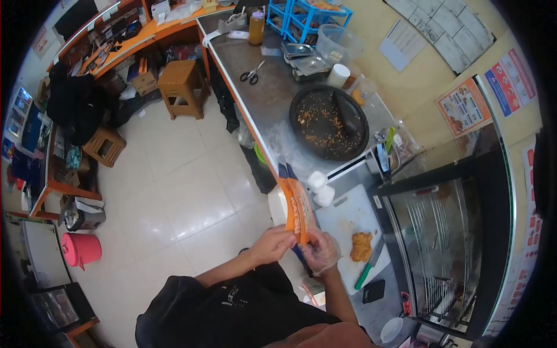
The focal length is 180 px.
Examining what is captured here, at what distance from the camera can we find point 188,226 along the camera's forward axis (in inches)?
53.63

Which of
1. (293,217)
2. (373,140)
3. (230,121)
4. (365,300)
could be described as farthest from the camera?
(230,121)

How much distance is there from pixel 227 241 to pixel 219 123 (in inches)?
40.63

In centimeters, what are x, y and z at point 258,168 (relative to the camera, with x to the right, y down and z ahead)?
(-12.7, -3.2, 140.0)

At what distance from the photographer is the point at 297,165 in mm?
727

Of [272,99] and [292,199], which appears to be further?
[272,99]

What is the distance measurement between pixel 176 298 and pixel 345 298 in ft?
3.024

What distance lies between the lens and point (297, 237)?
1.373 feet

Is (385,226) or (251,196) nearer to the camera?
(385,226)

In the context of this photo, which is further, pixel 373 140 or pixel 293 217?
pixel 373 140

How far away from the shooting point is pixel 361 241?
25.20 inches

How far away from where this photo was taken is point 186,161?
151.2 cm

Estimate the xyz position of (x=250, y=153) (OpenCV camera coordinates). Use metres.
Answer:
(-0.187, -0.149, 1.375)

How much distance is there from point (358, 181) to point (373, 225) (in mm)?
221

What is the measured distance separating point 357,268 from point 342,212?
10.38 inches

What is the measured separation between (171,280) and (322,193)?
0.905 m

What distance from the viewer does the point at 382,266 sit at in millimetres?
649

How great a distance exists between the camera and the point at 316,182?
0.661 metres

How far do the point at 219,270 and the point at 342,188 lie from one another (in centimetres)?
59.1

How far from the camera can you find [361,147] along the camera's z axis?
0.713m

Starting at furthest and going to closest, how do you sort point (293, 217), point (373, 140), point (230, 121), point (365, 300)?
point (230, 121) > point (373, 140) > point (365, 300) > point (293, 217)

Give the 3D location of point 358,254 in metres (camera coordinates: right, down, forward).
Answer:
(0.349, 0.339, 0.630)

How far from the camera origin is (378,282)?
625mm
